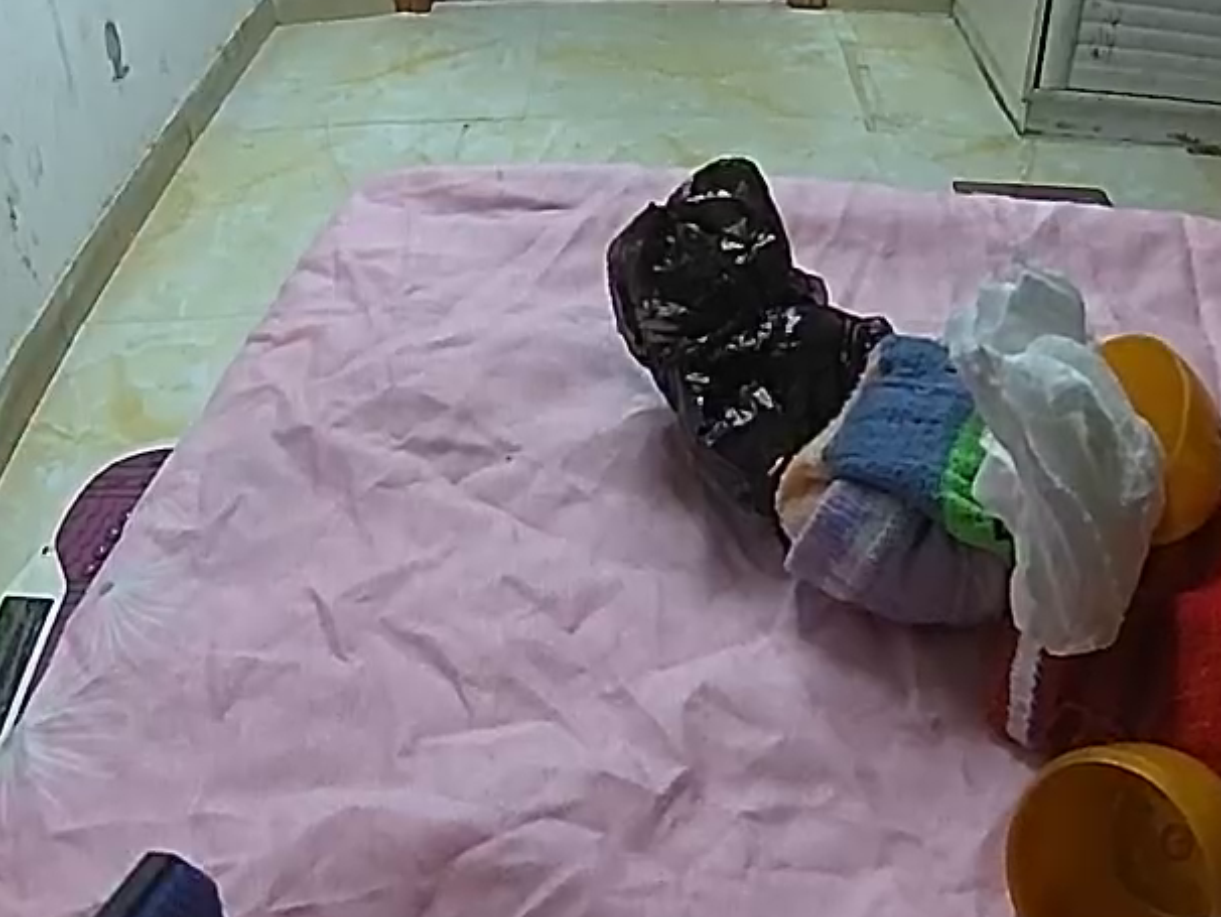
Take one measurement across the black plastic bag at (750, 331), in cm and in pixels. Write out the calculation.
Physical size ≈ 4.3 cm
Edges: (667, 400), (814, 278)
Size in pixels = sqrt((814 - 667)^2 + (400 - 278)^2) = 191 px
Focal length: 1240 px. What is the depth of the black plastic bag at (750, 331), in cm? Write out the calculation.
Depth = focal length * physical size / size in pixels = 1240 * 4.3 / 191 = 27.9 cm
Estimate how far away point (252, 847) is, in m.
0.199
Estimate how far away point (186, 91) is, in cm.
194.7
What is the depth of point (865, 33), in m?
2.374
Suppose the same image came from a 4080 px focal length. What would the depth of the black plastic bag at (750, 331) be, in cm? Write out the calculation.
Depth = focal length * physical size / size in pixels = 4080 * 4.3 / 191 = 91.9 cm
